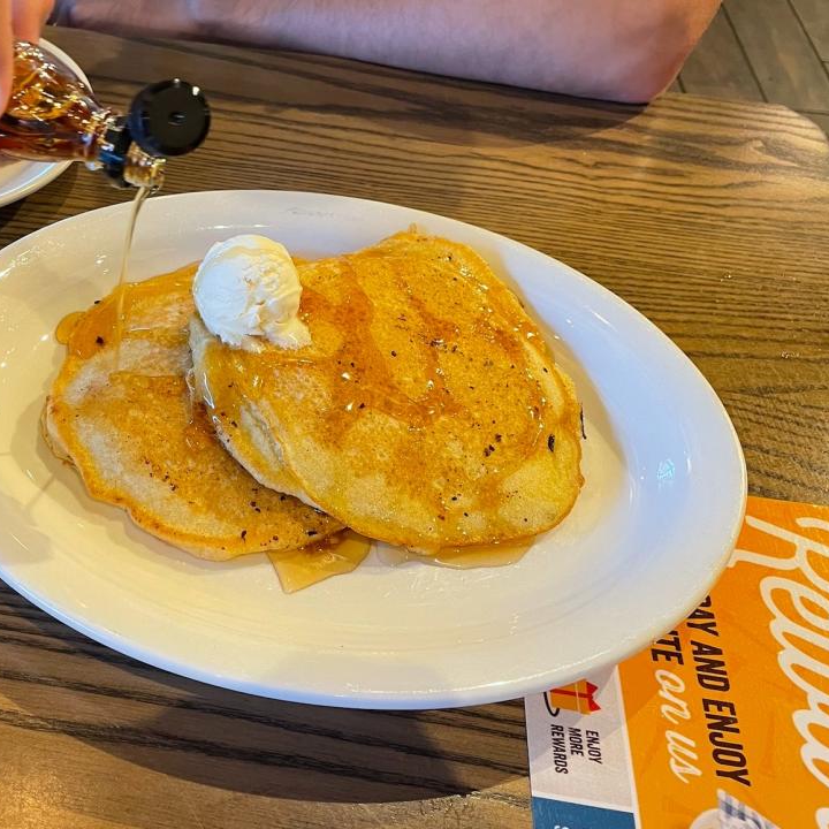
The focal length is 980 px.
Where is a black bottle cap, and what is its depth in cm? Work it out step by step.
Pixel: (169, 118)
Endpoints: (129, 132), (208, 105)
Size in the image = sqrt((208 - 129)**2 + (132 - 105)**2) = 83 px
Physical size ~ 2.4 cm
Distance = focal length * physical size / size in the image = 980 * 2.4 / 83 = 28.3 cm
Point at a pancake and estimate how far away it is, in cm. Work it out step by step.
Pixel: (404, 400)
Endpoints: (190, 337), (580, 451)
Size in the image = sqrt((580 - 190)**2 + (451 - 337)**2) = 406 px
Physical size ~ 15.4 cm
Distance = focal length * physical size / size in the image = 980 * 15.4 / 406 = 37.2 cm
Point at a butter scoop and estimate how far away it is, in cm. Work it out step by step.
Pixel: (250, 294)
Endpoints: (215, 244), (290, 348)
Size in the image = sqrt((290 - 215)**2 + (348 - 244)**2) = 128 px
Physical size ~ 4.7 cm
Distance = focal length * physical size / size in the image = 980 * 4.7 / 128 = 36.0 cm
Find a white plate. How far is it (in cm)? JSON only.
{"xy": [379, 606], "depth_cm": 35.1}
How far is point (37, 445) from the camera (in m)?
0.380
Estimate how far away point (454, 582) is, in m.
0.361
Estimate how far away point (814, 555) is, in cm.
38.9
